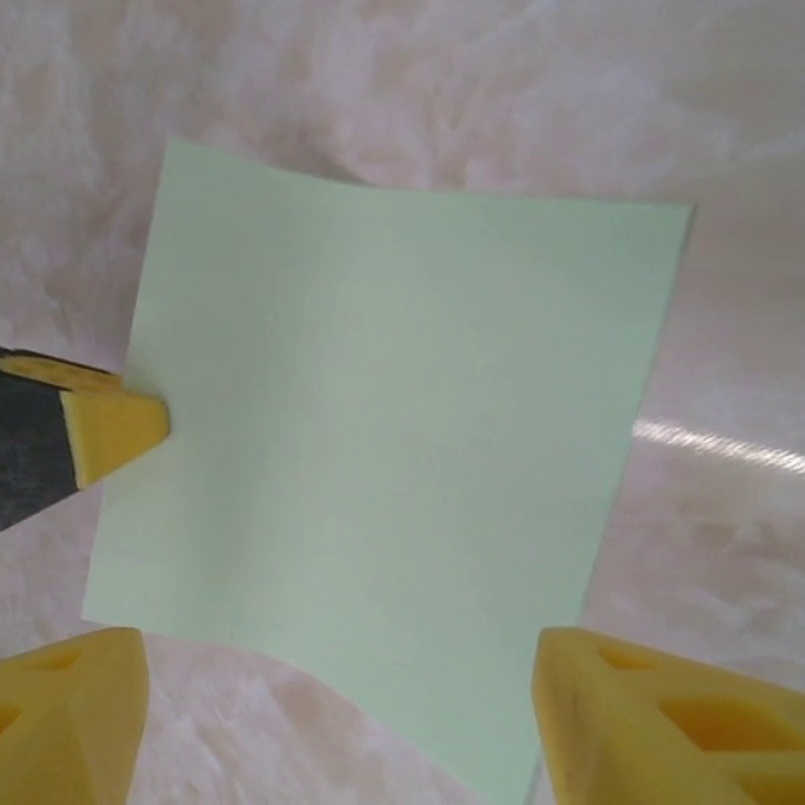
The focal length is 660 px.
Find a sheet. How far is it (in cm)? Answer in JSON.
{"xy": [379, 435], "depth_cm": 24.5}
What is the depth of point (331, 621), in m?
0.258
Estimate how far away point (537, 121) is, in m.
0.208
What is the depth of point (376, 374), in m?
0.247
